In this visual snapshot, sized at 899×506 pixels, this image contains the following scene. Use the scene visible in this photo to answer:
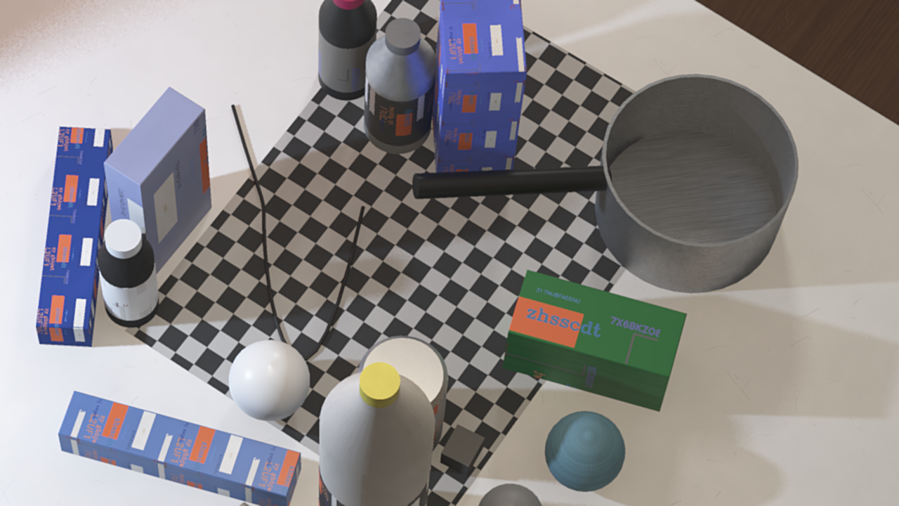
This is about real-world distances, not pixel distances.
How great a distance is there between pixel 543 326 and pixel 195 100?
0.404 metres

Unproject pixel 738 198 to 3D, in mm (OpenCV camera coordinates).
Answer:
(258, -49, 2440)

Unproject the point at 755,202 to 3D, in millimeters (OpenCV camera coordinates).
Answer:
(273, -45, 2440)

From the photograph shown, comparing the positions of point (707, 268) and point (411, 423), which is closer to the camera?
point (411, 423)

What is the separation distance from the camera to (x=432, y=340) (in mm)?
2368

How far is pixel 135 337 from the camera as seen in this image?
235.6cm

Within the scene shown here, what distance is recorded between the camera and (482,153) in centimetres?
239.9

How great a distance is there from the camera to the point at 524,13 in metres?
2.523

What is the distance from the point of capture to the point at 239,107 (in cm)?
246.3

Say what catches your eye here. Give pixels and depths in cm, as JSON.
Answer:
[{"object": "pot", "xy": [671, 182], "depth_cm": 244.5}, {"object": "bottle", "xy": [399, 88], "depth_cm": 234.9}]

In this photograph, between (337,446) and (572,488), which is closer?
(337,446)

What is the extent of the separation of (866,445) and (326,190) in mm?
523

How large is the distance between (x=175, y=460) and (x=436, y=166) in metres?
0.368

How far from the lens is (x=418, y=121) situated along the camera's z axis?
7.900 feet

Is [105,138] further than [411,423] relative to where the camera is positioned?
Yes

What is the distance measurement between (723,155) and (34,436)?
0.662 m

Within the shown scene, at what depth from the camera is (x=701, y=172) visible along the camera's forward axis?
8.040 ft

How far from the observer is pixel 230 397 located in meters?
2.335
